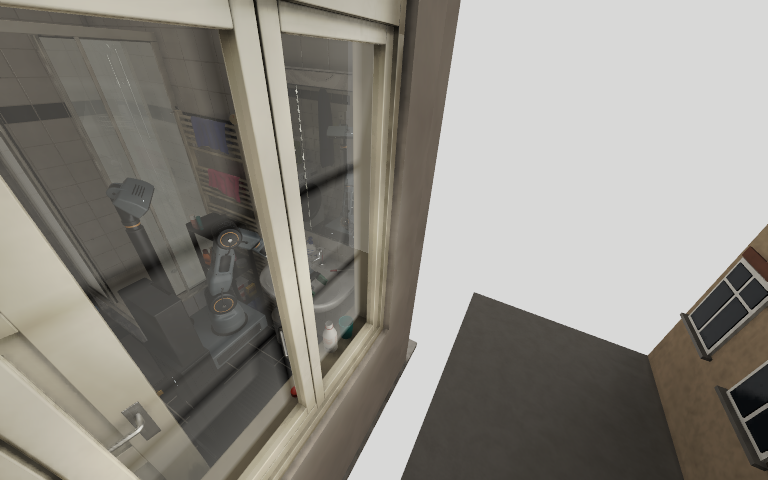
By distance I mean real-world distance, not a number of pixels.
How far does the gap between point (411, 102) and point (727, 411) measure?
7.165 meters

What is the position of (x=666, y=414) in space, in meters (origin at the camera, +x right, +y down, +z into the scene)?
(5.892, 3.640, 5.901)

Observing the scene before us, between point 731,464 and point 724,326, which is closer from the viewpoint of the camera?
point 731,464

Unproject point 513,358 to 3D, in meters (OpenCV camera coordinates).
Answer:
(3.151, 2.883, 6.884)

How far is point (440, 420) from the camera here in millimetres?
5620

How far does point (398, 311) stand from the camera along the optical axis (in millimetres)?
1591

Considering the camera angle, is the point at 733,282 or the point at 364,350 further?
the point at 733,282

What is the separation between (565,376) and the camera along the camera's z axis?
6555 millimetres

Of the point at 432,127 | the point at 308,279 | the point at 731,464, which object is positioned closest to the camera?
the point at 308,279

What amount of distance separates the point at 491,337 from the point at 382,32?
25.689 ft

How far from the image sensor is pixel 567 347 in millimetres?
7234

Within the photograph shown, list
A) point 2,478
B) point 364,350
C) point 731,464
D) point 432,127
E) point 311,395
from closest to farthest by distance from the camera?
1. point 2,478
2. point 311,395
3. point 432,127
4. point 364,350
5. point 731,464

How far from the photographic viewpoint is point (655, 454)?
17.432 feet

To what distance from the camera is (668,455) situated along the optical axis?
5310mm

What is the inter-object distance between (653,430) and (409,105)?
829.6cm

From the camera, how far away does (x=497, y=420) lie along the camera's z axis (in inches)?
223.41

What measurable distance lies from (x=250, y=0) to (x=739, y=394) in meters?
7.611

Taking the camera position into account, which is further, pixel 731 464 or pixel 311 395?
pixel 731 464

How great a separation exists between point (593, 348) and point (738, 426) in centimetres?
298.2

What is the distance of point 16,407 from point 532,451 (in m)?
6.947

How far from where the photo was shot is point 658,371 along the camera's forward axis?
6.568 meters

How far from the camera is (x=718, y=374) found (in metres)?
5.028

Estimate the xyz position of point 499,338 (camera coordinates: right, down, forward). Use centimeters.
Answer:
(300.5, 256.3, 736.1)
